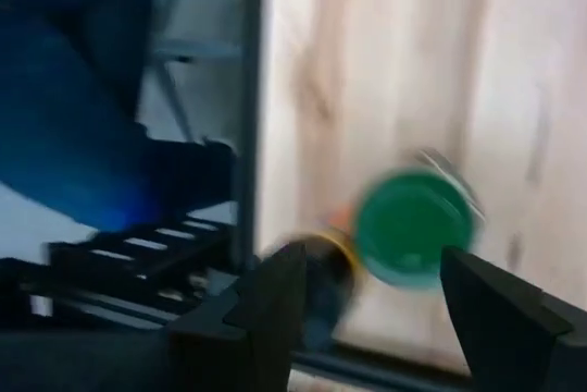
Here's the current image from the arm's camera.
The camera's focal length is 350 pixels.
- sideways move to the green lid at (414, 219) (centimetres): right: 1.5
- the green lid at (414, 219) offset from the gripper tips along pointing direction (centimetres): 1.9
